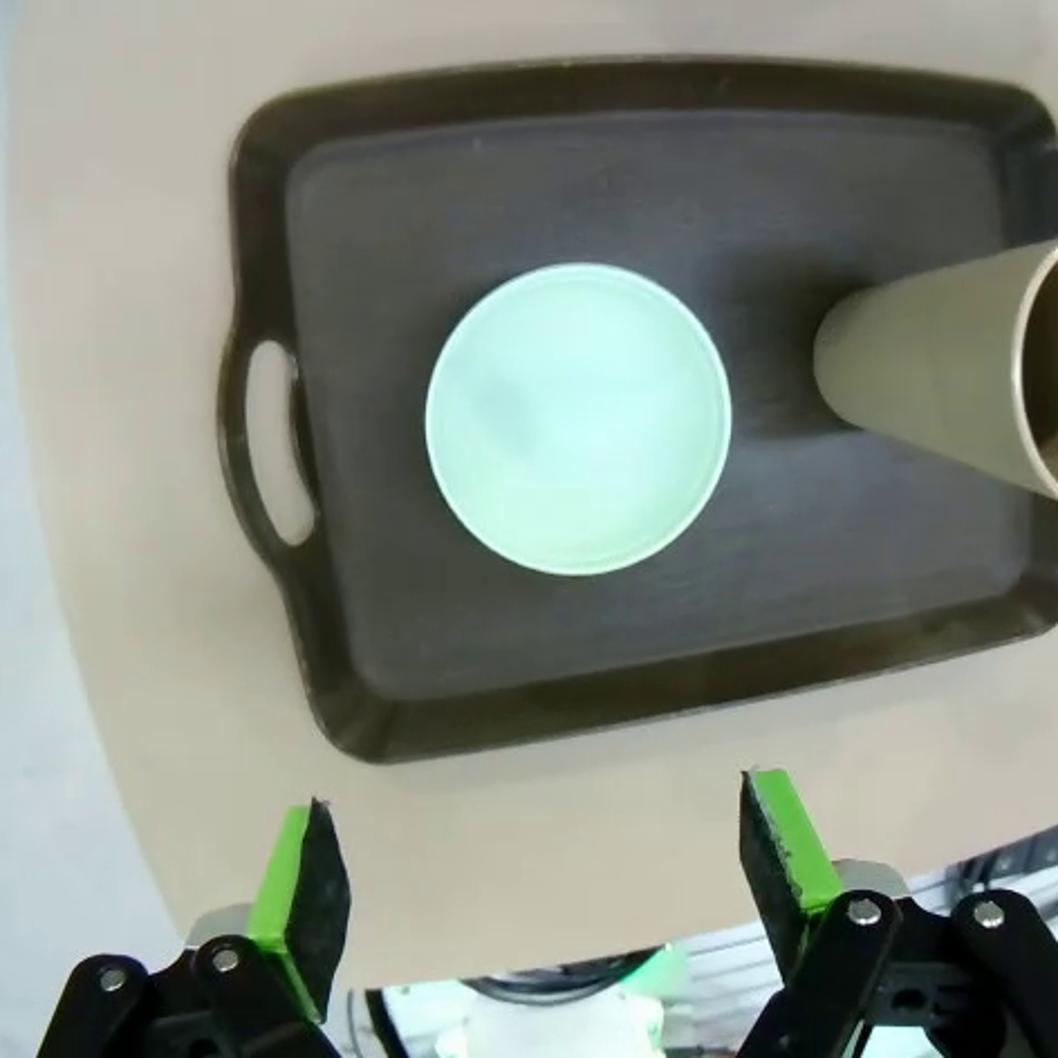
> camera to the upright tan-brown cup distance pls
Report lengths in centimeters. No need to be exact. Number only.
20
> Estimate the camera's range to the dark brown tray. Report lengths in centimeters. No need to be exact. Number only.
32
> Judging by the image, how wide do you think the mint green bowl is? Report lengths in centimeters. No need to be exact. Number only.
11
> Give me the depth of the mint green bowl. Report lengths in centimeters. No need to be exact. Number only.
34
